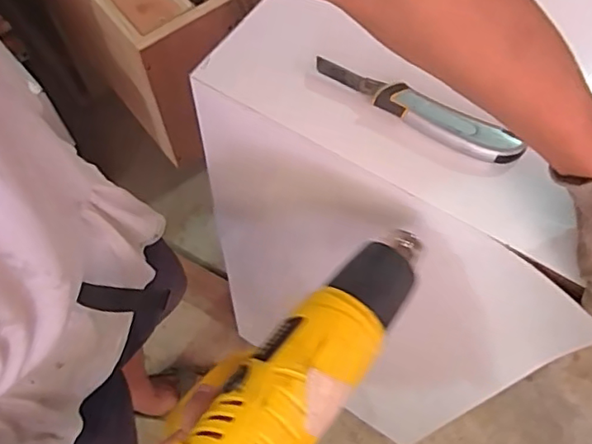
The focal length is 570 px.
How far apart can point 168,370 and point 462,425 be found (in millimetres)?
631

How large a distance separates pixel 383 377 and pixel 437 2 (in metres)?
0.691

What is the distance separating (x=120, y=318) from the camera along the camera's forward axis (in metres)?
0.596

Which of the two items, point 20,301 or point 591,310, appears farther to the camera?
point 591,310

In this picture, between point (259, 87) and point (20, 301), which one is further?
point (259, 87)

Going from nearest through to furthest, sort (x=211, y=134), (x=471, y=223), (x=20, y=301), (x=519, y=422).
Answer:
(x=20, y=301), (x=471, y=223), (x=211, y=134), (x=519, y=422)

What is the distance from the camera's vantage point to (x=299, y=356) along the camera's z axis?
15.82 inches

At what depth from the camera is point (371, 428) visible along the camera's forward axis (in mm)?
1189

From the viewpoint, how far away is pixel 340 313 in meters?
0.422

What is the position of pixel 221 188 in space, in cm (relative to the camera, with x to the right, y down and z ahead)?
(-9.1, -4.1, 69.0)

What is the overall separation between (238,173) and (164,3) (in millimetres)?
362

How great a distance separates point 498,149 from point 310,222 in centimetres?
22.5

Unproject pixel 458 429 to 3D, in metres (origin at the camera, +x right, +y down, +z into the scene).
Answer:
(0.337, 0.432, 1.203)

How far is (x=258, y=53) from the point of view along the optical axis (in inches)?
22.11

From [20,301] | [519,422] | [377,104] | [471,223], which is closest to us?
[20,301]

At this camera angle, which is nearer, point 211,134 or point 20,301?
point 20,301

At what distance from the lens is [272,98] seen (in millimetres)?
540

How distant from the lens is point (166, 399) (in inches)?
45.94

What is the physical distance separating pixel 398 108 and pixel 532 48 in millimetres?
202

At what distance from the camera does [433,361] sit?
2.453ft

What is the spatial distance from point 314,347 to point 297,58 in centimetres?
29.4

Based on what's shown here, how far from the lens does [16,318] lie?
0.363 m

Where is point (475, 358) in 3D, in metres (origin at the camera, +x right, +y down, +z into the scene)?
(0.204, 0.156, 0.663)
